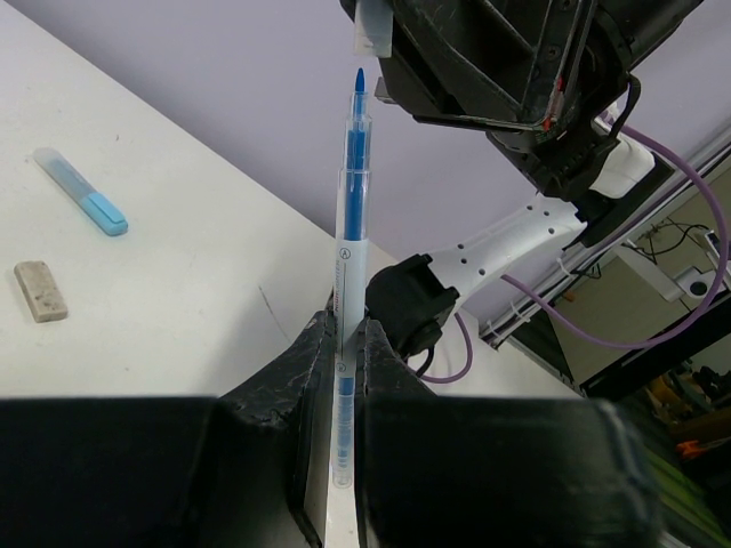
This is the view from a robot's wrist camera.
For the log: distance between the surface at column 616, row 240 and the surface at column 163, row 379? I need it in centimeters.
~63.4 centimeters.
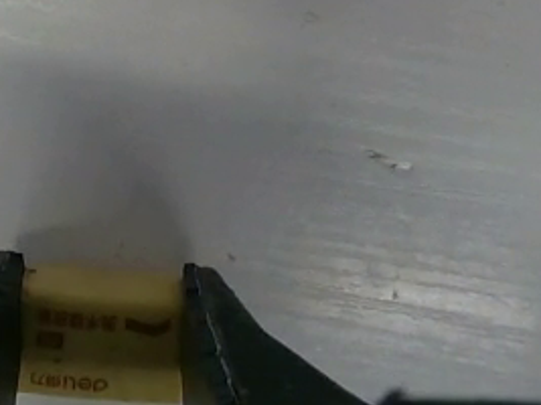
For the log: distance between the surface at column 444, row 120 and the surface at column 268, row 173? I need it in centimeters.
~3.4 centimeters.
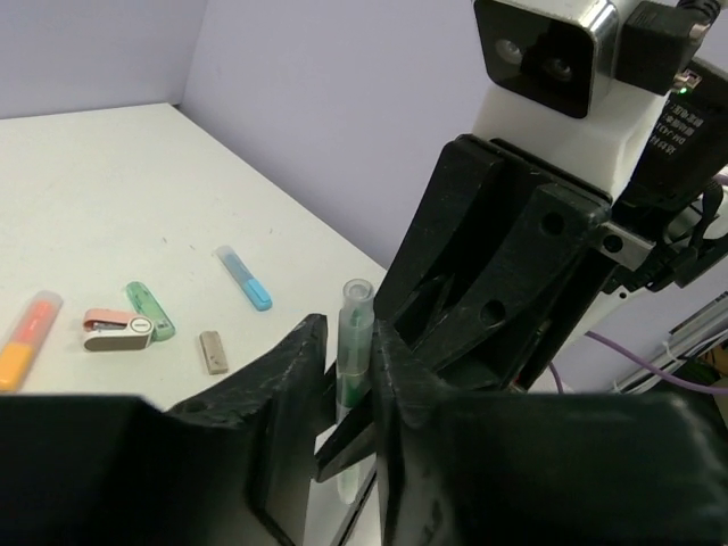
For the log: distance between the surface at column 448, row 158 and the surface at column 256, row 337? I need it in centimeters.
~46.0 centimeters.
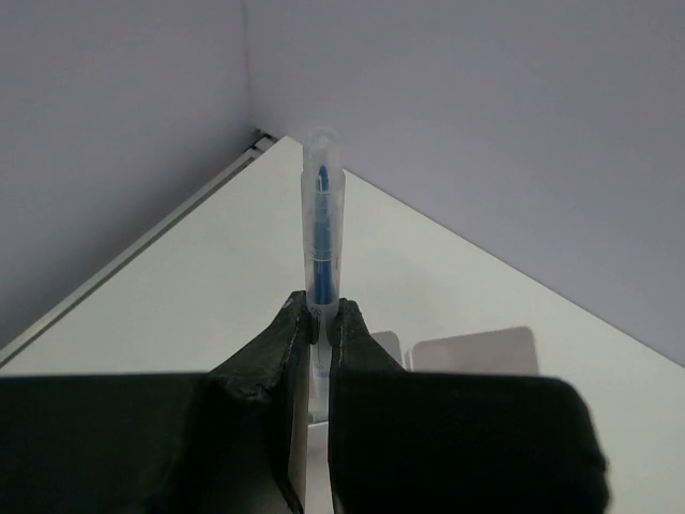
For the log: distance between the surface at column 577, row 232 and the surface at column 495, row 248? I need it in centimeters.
~9.6 centimeters.
